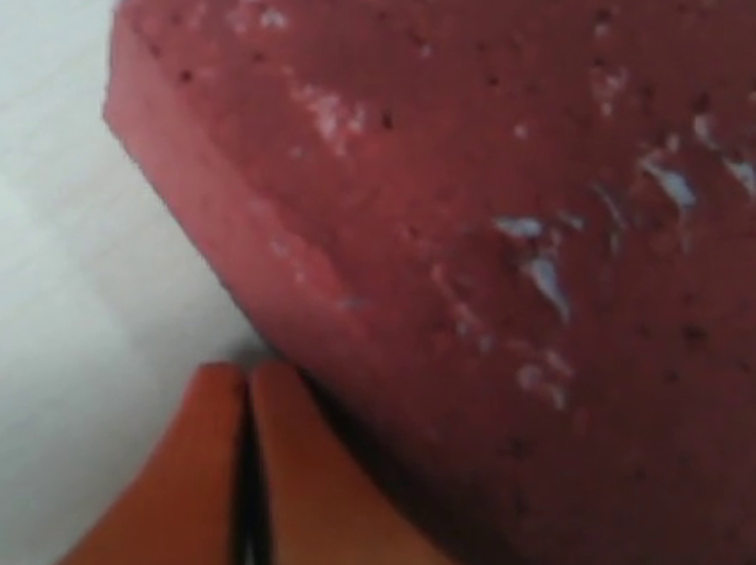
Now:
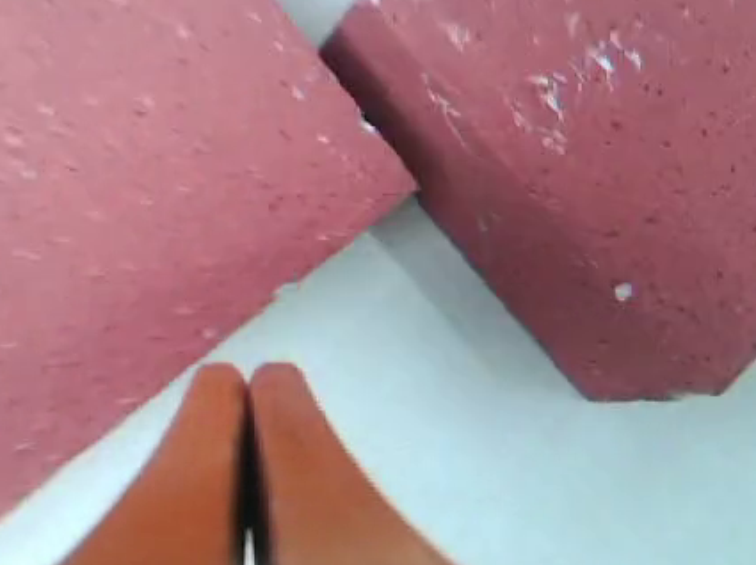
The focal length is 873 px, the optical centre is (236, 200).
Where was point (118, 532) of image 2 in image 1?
on the gripper
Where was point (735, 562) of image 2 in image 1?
out of view
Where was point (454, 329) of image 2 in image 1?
out of view
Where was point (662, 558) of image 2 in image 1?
out of view
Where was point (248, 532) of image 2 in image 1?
on the gripper
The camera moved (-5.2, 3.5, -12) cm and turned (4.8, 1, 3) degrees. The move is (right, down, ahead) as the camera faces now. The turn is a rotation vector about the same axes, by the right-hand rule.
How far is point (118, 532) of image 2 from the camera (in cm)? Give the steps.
In image 1: it moves with the camera, so can't triangulate
Depth by eye ~ 7.7 cm
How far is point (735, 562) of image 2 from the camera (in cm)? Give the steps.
In image 1: out of view, so can't triangulate
Depth by eye ~ 24.1 cm
